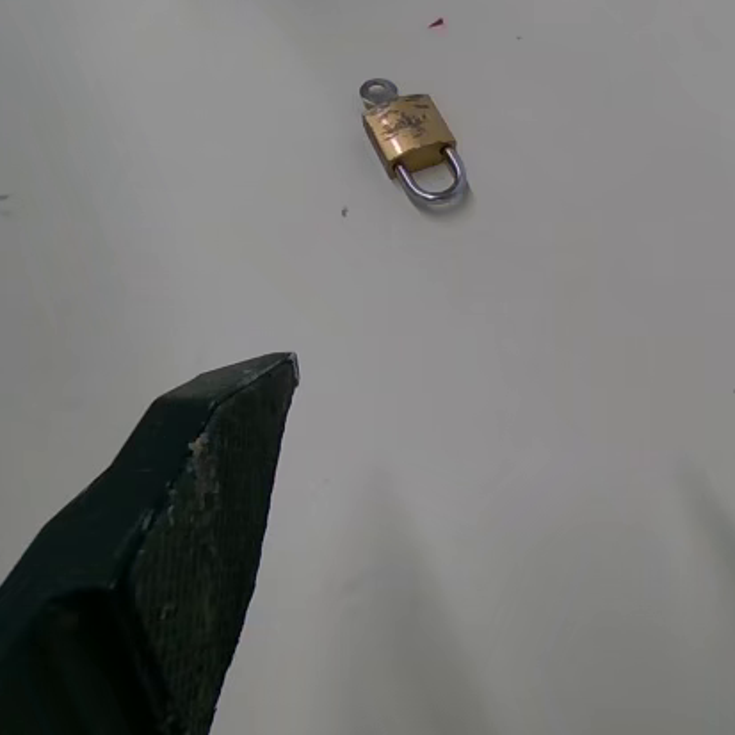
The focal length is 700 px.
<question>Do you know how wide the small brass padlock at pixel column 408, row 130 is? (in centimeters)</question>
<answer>2.5</answer>
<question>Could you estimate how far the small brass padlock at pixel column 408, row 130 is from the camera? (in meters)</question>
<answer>0.219</answer>
